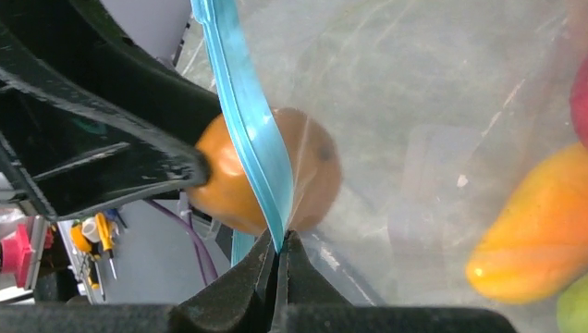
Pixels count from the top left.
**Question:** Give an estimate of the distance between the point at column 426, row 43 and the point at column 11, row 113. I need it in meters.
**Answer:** ~0.310 meters

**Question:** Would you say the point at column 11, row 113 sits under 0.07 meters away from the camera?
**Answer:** no

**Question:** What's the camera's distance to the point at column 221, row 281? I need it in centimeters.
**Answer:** ~9.1 centimeters

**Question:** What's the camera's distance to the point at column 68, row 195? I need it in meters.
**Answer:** ~0.187 meters

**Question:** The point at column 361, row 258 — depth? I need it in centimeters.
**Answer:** ~38.5 centimeters

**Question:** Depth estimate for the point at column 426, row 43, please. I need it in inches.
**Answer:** ~13.9 inches

